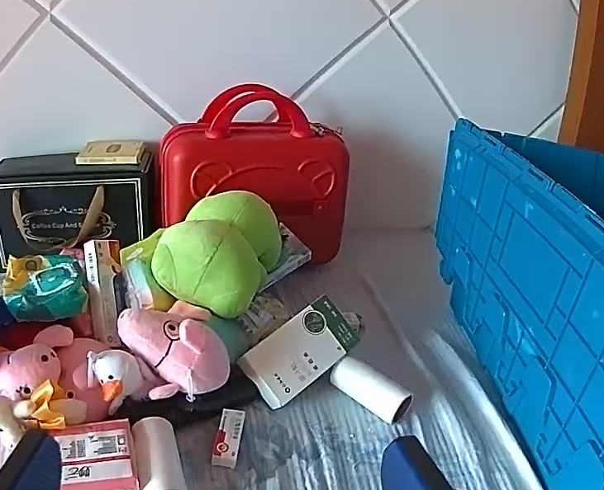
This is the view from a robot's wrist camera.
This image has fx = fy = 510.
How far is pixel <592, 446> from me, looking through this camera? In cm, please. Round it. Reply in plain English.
The camera sees pixel <592, 446> at a depth of 38cm.
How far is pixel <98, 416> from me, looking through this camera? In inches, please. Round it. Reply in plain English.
In camera coordinates, pixel <98, 416> has a depth of 19in.
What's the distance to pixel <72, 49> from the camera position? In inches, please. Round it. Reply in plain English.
Looking through the camera, pixel <72, 49> is about 29in away.
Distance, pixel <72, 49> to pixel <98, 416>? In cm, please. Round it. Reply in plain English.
distance from pixel <72, 49> to pixel <98, 416> is roughly 60cm
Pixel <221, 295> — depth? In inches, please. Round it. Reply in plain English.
Seen from the camera, pixel <221, 295> lies at a depth of 22in.
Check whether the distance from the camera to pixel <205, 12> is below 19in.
No
